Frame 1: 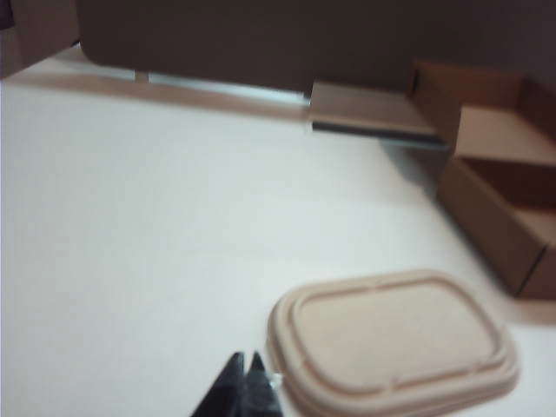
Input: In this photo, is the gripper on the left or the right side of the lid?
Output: Left.
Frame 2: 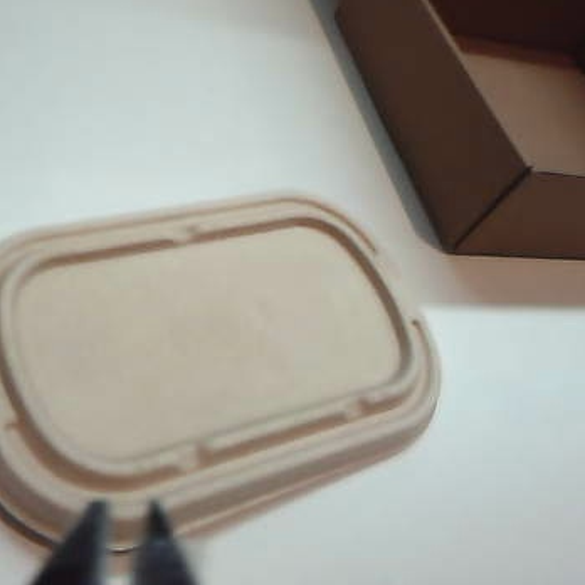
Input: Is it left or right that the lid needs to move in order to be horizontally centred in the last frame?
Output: Right.
